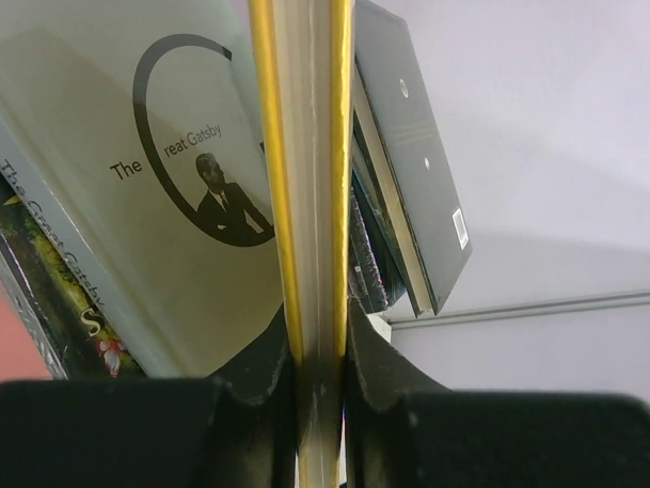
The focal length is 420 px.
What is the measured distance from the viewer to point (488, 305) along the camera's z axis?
3.627 feet

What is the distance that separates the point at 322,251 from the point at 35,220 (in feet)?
0.39

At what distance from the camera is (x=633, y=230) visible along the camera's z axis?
768 mm

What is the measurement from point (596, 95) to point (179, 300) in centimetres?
61.6

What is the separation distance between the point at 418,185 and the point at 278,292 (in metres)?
0.14

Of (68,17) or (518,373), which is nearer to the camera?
(68,17)

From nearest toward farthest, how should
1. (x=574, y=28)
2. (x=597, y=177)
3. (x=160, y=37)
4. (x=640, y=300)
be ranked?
(x=160, y=37) → (x=574, y=28) → (x=597, y=177) → (x=640, y=300)

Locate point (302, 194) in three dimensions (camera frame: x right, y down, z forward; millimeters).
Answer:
(-4, -8, 72)

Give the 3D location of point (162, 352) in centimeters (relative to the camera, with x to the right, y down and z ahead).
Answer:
(-5.9, 4.0, 15.2)

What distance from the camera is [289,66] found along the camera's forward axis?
2.38 inches

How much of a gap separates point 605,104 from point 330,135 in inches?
25.57

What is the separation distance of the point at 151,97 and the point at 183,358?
0.11 meters

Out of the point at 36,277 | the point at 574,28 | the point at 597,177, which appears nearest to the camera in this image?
the point at 36,277

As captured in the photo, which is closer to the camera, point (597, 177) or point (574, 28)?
point (574, 28)

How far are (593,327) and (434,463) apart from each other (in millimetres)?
1135

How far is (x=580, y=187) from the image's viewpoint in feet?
2.29

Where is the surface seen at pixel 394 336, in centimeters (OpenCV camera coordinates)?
(20.7, 27.8, 124.8)

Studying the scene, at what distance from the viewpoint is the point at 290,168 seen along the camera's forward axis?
0.226 feet

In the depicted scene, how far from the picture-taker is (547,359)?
991 mm

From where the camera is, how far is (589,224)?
774 millimetres

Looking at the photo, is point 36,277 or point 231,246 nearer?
point 36,277

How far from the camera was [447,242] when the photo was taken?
323mm

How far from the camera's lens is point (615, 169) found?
2.146 feet
